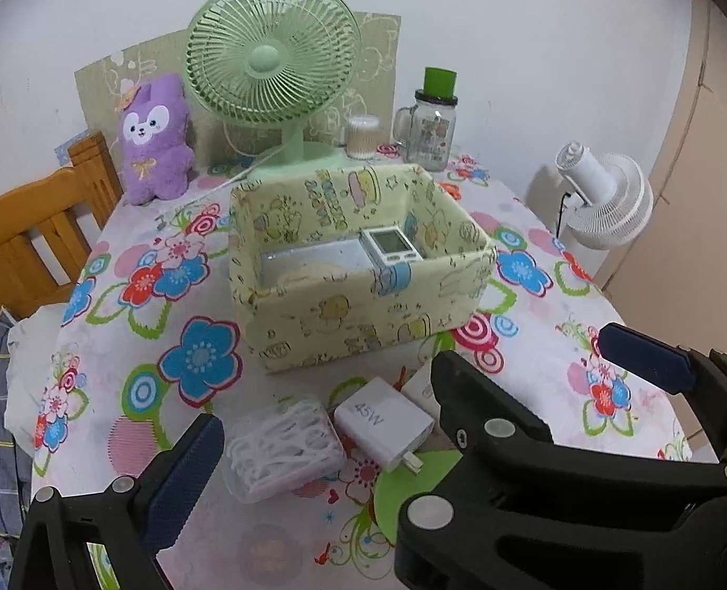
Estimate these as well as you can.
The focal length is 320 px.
### What distance is pixel (486,76) from the camera at?
(A) 544 millimetres (B) 844 millimetres
(A)

### What's the camera's distance to the bench at (549,283)?
(A) 731 millimetres (B) 358 millimetres
(B)

### Would you say pixel (312,502) sits under 400 millimetres away from the camera?
(A) No (B) Yes
(B)

### distance from camera to pixel (566,211)?
(A) 1432 millimetres (B) 678 millimetres
(B)

